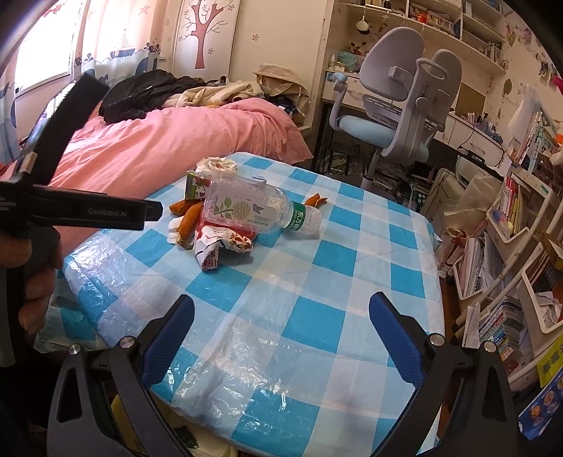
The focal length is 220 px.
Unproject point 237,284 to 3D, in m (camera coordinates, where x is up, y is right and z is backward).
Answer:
(-0.054, -0.049, -0.234)

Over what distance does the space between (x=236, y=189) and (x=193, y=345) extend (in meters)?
0.176

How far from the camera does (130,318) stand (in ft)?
0.553

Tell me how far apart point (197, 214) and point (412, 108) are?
69.0 centimetres

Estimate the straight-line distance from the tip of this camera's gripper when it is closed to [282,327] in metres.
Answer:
0.089

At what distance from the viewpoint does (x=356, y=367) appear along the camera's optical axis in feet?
0.559

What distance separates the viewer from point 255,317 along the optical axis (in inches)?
8.07

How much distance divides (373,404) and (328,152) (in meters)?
1.621

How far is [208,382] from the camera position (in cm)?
14.3

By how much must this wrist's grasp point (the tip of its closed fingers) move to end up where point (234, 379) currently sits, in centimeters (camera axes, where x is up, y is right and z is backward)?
(-8.4, -4.0, -2.2)

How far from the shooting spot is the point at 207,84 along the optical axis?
1.029 meters

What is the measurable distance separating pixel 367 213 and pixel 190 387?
39.4cm

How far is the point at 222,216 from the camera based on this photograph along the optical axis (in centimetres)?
25.2

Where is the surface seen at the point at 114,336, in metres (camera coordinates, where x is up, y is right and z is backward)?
(-0.098, -0.164, -0.148)

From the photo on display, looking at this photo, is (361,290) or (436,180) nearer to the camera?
(361,290)

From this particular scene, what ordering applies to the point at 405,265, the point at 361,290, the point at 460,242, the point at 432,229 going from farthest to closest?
the point at 460,242
the point at 432,229
the point at 405,265
the point at 361,290

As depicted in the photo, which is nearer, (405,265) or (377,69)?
(405,265)

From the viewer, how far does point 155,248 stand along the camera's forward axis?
9.85 inches

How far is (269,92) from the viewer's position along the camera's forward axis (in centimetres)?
101.4

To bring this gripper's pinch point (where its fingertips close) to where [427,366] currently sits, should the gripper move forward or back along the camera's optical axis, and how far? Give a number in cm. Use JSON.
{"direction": "back", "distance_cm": 7.5}

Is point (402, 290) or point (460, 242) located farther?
point (460, 242)

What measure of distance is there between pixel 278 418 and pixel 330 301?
0.140 metres

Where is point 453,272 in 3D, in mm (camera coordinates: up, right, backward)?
(-175, 832, -792)

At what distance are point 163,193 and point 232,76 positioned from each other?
131.6 cm

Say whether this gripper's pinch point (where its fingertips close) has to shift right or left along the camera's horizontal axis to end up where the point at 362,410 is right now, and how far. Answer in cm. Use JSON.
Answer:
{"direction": "right", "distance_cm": 7.0}

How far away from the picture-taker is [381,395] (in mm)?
145

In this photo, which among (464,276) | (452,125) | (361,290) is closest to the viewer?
(361,290)
